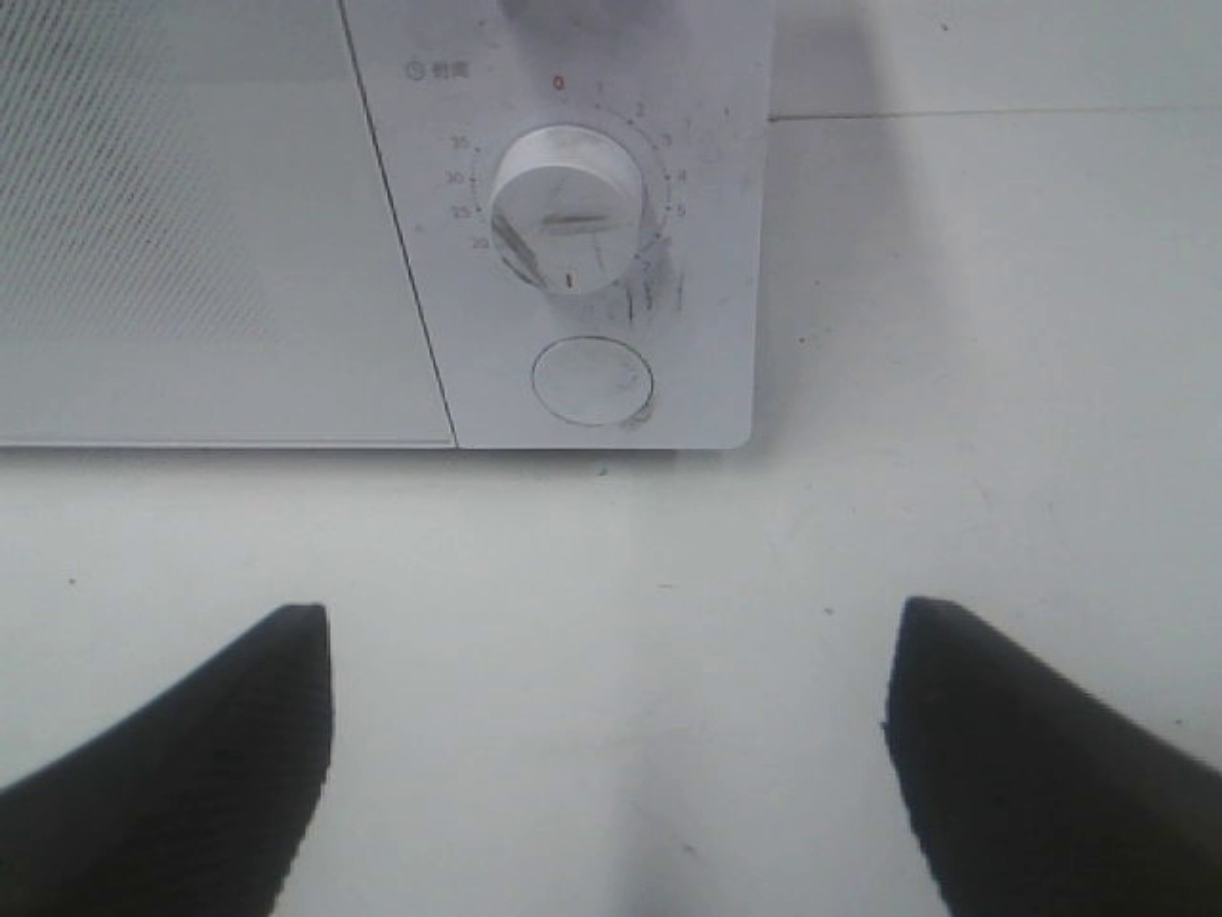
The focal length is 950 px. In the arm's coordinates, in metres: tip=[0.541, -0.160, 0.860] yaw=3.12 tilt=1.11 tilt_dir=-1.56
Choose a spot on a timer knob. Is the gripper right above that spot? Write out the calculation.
Timer knob: pixel (566, 209)
Where the gripper would land: below the image
Gap right in the image ≈ -0.010 m
Gap up in the image ≈ 0.125 m
Image right, in the arm's axes = (cos(yaw), sin(yaw)) = (cos(3.12), sin(3.12)) = (-1.000, 0.022)
Image up, in the arm's axes = (-sin(yaw), cos(yaw)) = (-0.022, -1.000)
Move = gap right × image right + gap up × image up = -0.010 × (-1.000, 0.022) + 0.125 × (-0.022, -1.000) = (0.007, -0.125) m
New position = tip + move = (0.541, -0.160) + (0.007, -0.125) = (0.548, -0.285) m
Length of the move = √(0.007² + (-0.125)²) = 0.125 m
Lined up (within 0.02 m)? 0.125 ≥ 0.02, so no
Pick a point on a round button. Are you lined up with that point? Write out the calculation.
Round button: pixel (592, 381)
Where the gripper would land: below the image
Gap right in the image ≈ -0.007 m
Gap up in the image ≈ 0.138 m
Image right, in the arm's axes = (cos(yaw), sin(yaw)) = (cos(3.12), sin(3.12)) = (-1.000, 0.022)
Image up, in the arm's axes = (-sin(yaw), cos(yaw)) = (-0.022, -1.000)
Move = gap right × image right + gap up × image up = -0.007 × (-1.000, 0.022) + 0.138 × (-0.022, -1.000) = (0.004, -0.138) m
New position = tip + move = (0.541, -0.160) + (0.004, -0.138) = (0.545, -0.298) m
Length of the move = √(0.004² + (-0.138)²) = 0.138 m
Lined up (within 0.02 m)? 0.138 ≥ 0.02, so no
